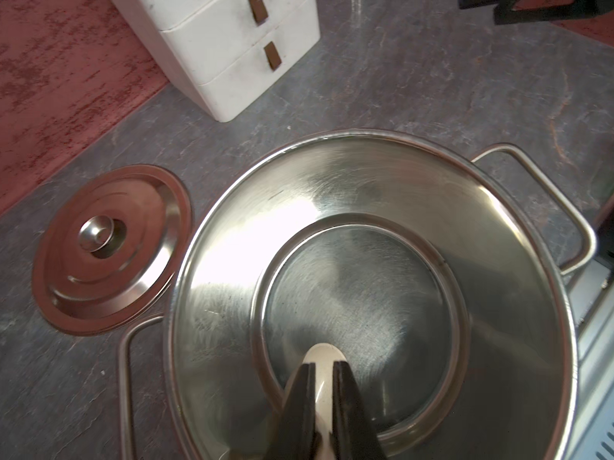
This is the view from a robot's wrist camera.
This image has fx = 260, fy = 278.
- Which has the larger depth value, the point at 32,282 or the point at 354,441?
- the point at 32,282
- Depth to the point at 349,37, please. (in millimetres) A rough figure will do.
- 505 millimeters
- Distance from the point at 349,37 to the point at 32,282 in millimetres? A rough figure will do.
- 670 millimeters
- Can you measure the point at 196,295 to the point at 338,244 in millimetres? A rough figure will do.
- 196 millimeters
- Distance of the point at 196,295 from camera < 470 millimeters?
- yes
